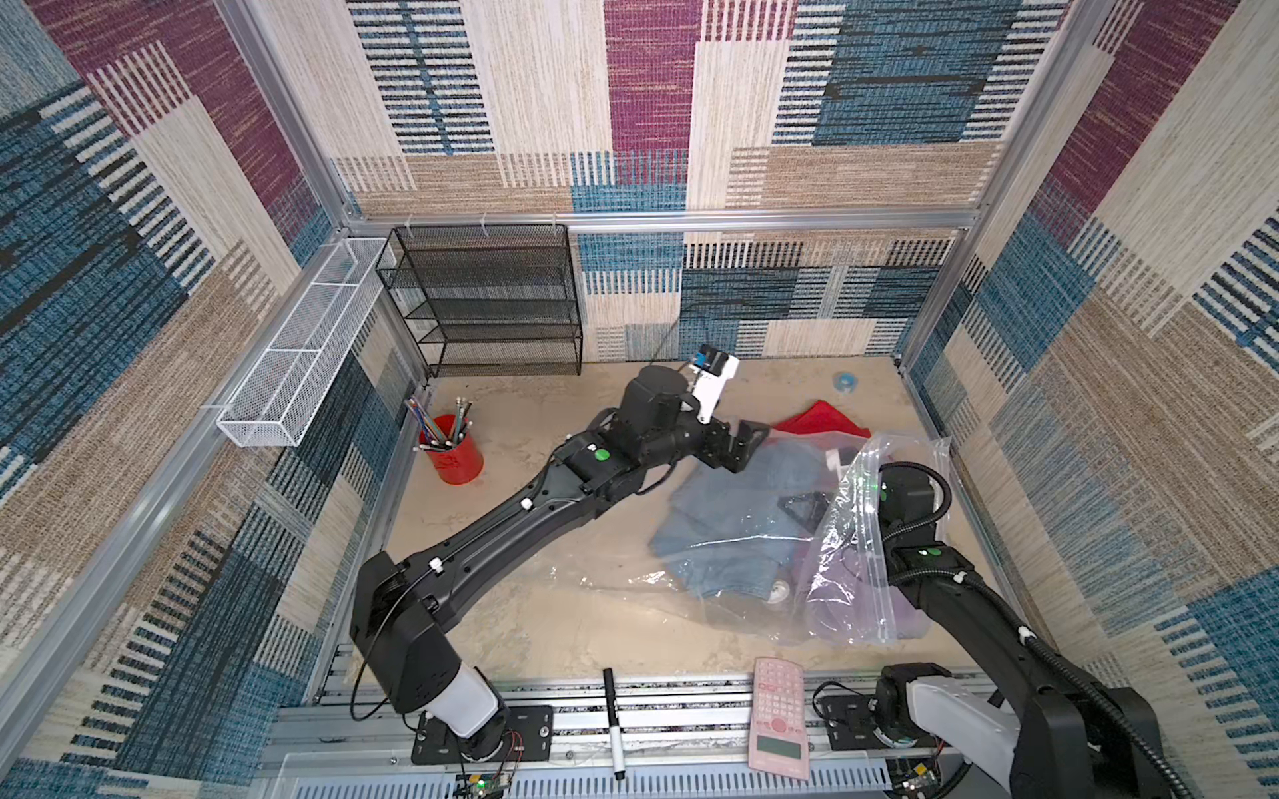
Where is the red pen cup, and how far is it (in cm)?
(460, 463), 98.3 cm
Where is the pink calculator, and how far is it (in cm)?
(777, 696), 76.6 cm
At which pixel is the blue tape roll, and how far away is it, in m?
(845, 381), 1.188 m
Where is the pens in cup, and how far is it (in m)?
(436, 442), 0.893 m
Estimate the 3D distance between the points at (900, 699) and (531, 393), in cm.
89.9
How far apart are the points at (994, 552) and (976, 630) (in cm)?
55.2
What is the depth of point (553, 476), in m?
0.518
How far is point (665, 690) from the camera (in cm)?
80.9
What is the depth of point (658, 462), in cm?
61.6
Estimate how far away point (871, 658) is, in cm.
81.9
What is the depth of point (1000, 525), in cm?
95.8
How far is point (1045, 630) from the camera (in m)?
0.857
